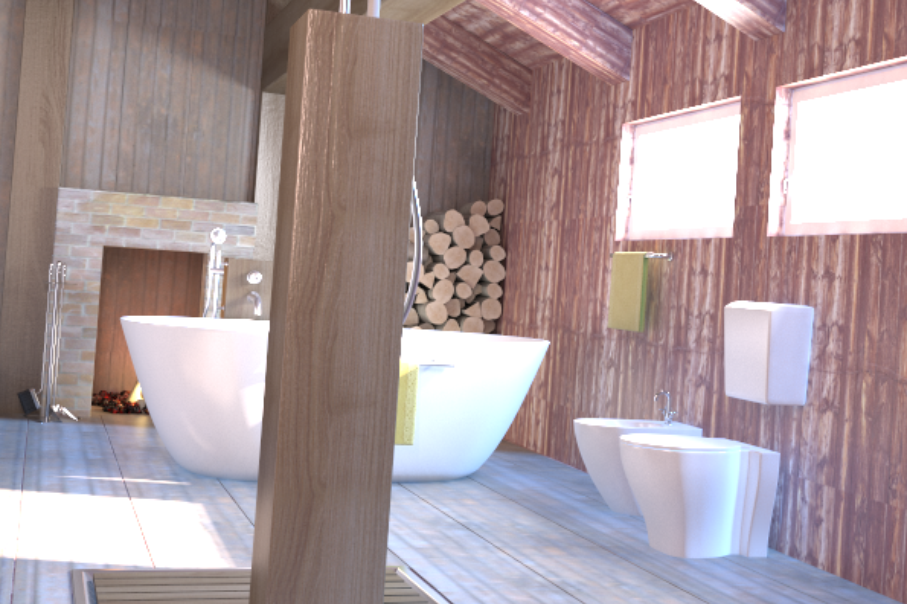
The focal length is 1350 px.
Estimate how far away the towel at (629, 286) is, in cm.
627.1
